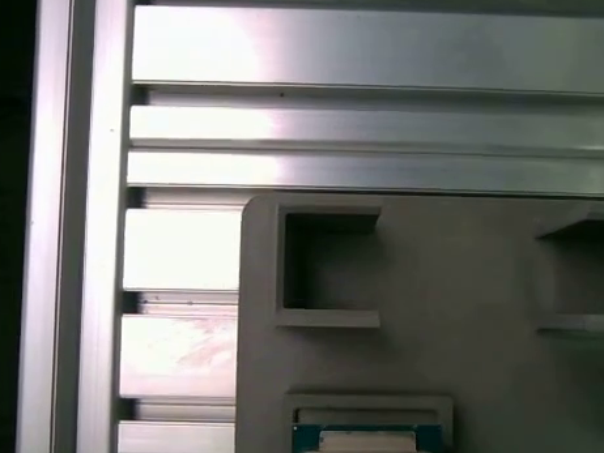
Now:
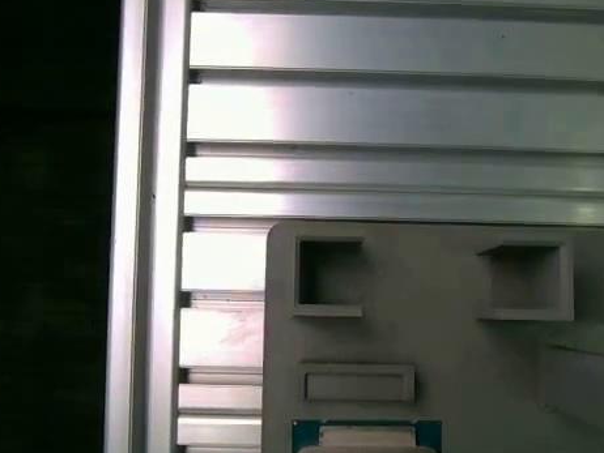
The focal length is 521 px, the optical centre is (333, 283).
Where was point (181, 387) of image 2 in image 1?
[122, 424]
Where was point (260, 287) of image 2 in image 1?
[234, 286]
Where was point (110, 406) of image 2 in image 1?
[22, 452]
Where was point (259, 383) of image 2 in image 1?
[231, 420]
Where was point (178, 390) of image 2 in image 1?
[118, 430]
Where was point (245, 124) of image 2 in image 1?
[213, 60]
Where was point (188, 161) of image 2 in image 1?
[134, 110]
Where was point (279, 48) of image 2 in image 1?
out of view
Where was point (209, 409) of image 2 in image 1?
out of view
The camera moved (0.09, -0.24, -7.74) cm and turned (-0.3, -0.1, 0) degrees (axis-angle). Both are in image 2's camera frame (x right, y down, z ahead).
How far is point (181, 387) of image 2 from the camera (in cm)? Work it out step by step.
Same point in image 1: (122, 424)
Lens distortion: small
Corrected for the turn = (122, 424) rotated by (0.3, 0.1, 0) degrees = (123, 421)
Shift in x = 123 − 181 = -58 px
Pixels from centre = 123 − 333 = -210 px
Depth = (focal length × move right − pixels from centre × move ahead) ÷ shift = (521 × 0.09 − (-210) × (-7.74)) ÷ (-58) = (46.89 − 1625.4) ÷ (-58) = -1578.51 ÷ (-58) = 27.2 cm
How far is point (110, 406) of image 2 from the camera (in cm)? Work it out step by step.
Same point in image 1: (22, 452)
Lens distortion: small
Corrected for the turn = (22, 452) rotated by (0.3, 0.1, 0) degrees = (24, 449)
Shift in x = 24 − 110 = -86 px
Pixels from centre = 24 − 333 = -309 px
Depth = (focal length × move right − pixels from centre × move ahead) ÷ shift = (521 × 0.09 − (-309) × (-7.74)) ÷ (-86) = (46.89 − 2391.66) ÷ (-86) = -2344.77 ÷ (-86) = 27.3 cm
